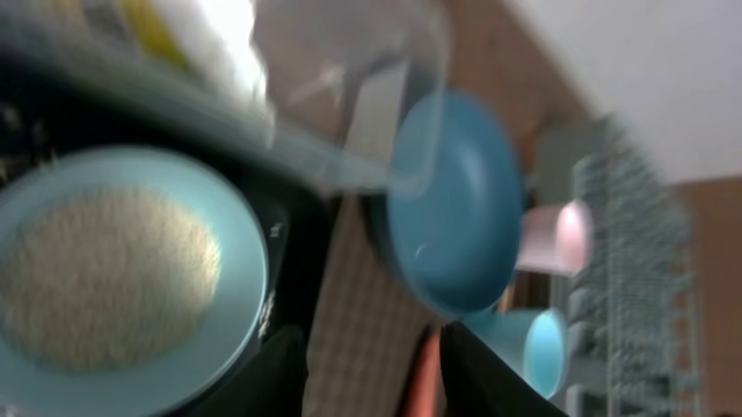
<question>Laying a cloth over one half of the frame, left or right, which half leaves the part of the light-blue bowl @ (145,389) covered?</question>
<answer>left</answer>
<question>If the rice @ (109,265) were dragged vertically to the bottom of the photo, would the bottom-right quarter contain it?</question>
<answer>no</answer>
